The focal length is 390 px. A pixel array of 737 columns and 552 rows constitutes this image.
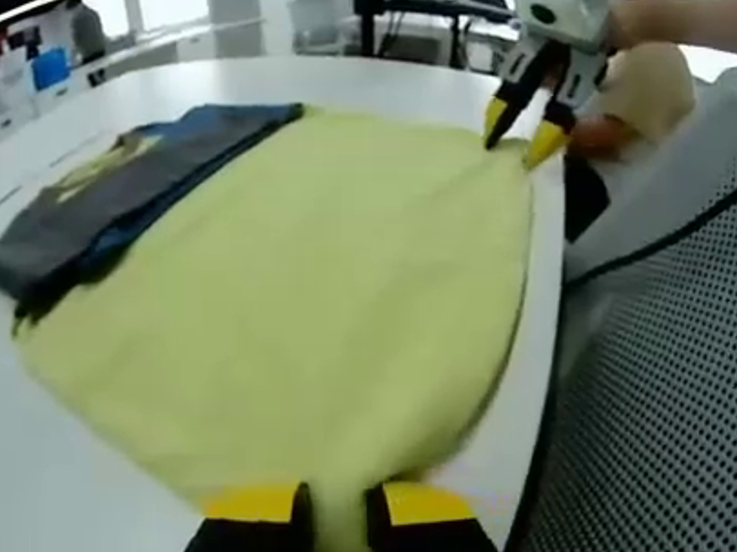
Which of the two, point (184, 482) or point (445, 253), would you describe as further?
point (445, 253)

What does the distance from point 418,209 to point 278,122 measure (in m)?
0.20

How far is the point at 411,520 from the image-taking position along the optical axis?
8.2 cm

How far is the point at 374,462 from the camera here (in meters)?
0.12

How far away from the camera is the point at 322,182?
268 millimetres

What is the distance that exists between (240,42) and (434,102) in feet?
12.63

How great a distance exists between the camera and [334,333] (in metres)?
0.16

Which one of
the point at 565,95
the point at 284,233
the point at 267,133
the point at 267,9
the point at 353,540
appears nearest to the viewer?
the point at 353,540

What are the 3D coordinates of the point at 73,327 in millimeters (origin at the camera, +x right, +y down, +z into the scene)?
(-156, 23, 160)

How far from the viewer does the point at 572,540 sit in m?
0.09

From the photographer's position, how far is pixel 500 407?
139 mm

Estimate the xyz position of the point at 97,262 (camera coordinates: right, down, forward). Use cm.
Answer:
(-16.6, -1.3, 19.6)

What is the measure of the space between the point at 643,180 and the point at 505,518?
19.6 cm

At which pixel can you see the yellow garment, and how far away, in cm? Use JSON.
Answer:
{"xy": [302, 302], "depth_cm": 17.8}

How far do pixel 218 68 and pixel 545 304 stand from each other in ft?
2.57

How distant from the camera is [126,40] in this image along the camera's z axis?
3175 millimetres

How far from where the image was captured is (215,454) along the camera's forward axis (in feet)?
0.39

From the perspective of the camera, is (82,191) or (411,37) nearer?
(82,191)

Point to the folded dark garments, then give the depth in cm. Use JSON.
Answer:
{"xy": [113, 195], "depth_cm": 25.7}
